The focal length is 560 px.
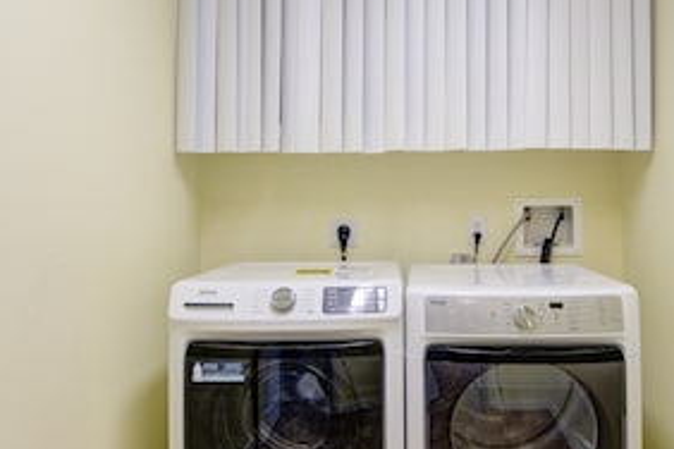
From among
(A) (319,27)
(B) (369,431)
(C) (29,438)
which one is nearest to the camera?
(C) (29,438)

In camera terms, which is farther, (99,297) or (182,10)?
(182,10)

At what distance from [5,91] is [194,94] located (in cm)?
93

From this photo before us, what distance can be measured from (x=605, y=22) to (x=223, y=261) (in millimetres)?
1800

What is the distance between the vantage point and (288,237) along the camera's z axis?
2412mm

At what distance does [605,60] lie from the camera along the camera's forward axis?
194cm

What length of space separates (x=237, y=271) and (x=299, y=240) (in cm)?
51

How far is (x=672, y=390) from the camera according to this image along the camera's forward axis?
70.8 inches

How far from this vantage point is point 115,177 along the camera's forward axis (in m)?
1.73

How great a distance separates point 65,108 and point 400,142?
110 centimetres

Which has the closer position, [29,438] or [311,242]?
[29,438]

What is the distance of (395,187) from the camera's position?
7.68 feet

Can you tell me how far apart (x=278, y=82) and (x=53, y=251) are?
102 cm

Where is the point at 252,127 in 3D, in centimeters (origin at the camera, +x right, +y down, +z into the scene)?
(-29, -37, 215)

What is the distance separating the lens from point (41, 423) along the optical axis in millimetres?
1405

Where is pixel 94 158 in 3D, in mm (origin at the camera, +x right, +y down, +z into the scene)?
(-633, -186, 1607)

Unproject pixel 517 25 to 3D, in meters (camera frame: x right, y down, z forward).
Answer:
(0.70, -0.76, 2.00)

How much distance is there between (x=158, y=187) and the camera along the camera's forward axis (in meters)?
2.05

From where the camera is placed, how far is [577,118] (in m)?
1.99

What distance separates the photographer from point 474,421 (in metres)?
1.58

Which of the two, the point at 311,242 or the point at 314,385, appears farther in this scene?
the point at 311,242

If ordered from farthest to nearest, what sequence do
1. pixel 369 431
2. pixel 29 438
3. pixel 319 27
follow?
pixel 319 27, pixel 369 431, pixel 29 438

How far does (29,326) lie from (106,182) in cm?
47
